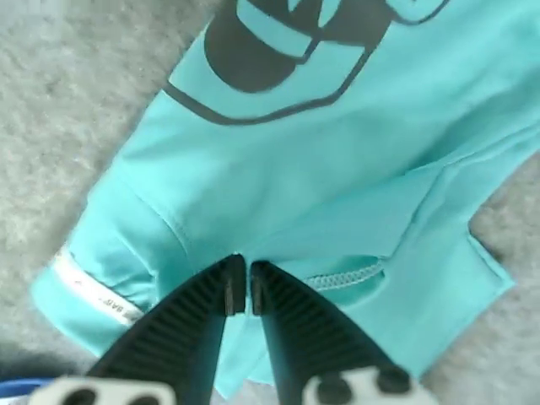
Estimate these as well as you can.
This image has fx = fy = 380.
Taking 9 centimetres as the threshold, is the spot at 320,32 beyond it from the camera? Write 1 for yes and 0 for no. 1
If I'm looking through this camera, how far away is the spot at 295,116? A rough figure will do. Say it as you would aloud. sixteen centimetres
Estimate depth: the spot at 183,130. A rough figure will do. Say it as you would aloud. sixteen centimetres
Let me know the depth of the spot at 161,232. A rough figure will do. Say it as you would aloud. seventeen centimetres
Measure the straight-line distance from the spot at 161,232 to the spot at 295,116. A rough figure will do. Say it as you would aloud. eight centimetres
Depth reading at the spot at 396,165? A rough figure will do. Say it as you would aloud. seventeen centimetres
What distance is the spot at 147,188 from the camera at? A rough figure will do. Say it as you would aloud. sixteen centimetres
